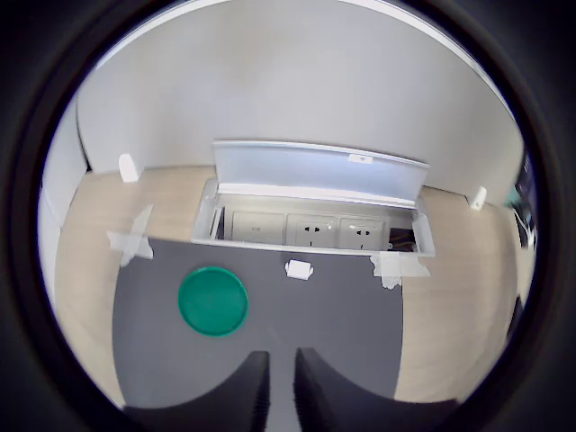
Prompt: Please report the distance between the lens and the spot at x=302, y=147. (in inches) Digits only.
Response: 12.4

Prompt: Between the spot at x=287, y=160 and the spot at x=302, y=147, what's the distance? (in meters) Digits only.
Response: 0.030

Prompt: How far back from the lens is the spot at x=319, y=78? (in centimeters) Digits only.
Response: 23.7

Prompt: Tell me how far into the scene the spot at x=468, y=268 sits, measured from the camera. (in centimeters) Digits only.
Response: 30.2

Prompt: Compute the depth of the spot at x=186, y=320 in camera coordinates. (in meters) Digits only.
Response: 0.247

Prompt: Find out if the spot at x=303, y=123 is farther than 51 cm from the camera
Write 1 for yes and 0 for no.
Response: 0

